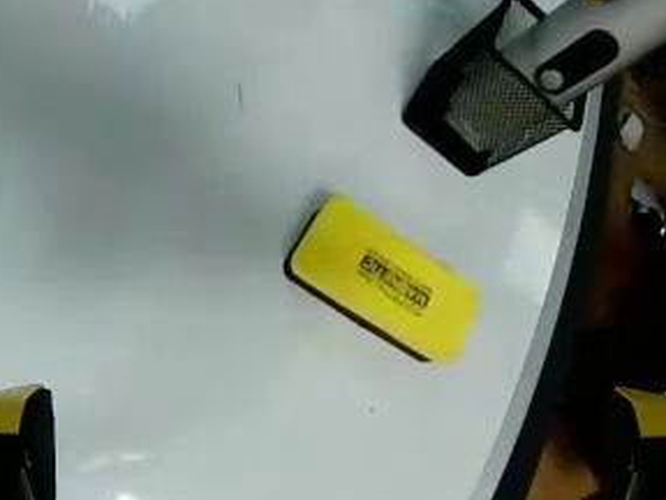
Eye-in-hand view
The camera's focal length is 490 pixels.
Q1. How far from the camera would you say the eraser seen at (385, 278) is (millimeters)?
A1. 264mm

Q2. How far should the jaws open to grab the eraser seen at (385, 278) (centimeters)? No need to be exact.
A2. 6cm

